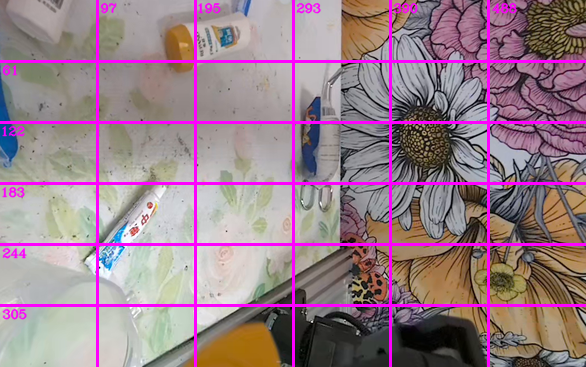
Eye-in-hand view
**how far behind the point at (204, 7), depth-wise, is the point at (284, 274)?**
~18.2cm

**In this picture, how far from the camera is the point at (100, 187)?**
~31.1cm

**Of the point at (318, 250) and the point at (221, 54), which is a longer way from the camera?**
the point at (318, 250)

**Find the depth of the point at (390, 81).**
~77.7cm

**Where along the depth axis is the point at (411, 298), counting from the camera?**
~79.5cm

